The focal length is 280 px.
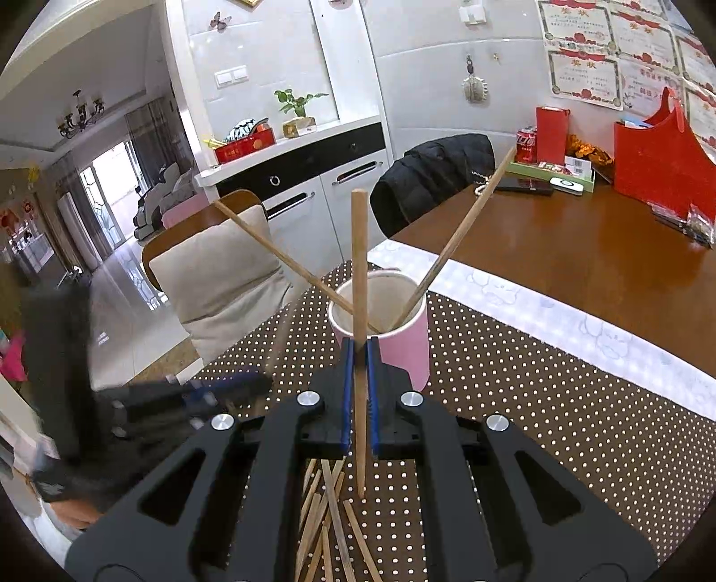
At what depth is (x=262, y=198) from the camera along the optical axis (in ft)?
3.34

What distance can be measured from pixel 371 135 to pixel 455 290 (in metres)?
1.16

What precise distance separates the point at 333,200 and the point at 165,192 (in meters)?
4.01

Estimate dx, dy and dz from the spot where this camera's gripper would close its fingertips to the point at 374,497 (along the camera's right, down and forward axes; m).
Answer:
(0.012, 0.153, 0.051)

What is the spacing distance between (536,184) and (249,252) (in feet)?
2.85

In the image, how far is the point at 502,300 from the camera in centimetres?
32.7

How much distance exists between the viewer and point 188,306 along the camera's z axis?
28.98 inches

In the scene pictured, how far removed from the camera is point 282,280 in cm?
93.0

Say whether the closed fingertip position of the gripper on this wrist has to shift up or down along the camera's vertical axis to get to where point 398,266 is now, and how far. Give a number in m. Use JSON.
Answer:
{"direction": "up", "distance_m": 0.052}

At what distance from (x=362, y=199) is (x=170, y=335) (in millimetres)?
2225

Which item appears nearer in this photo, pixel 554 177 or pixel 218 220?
pixel 554 177

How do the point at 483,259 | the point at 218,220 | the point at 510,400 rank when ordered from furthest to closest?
1. the point at 218,220
2. the point at 483,259
3. the point at 510,400

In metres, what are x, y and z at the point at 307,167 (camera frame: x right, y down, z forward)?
(-0.221, -0.462, 1.099)

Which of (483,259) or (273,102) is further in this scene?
(273,102)

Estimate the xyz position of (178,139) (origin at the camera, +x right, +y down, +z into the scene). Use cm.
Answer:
(-331.0, -250.9, 381.1)

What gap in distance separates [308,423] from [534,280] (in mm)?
382

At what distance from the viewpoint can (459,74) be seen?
851 mm

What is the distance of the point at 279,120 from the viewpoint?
1.23m

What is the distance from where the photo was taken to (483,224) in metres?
0.49

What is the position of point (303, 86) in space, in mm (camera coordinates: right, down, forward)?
(-304, -1039, 1235)

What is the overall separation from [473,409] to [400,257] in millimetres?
278

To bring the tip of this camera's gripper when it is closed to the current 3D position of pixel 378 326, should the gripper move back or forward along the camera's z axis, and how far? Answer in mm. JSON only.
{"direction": "forward", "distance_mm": 132}

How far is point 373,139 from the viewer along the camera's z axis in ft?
4.20

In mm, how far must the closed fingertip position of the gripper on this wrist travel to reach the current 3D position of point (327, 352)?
210

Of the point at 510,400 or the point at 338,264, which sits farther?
the point at 338,264

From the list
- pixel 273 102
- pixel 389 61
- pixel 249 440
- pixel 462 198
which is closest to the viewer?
pixel 249 440

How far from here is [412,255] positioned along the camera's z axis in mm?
447
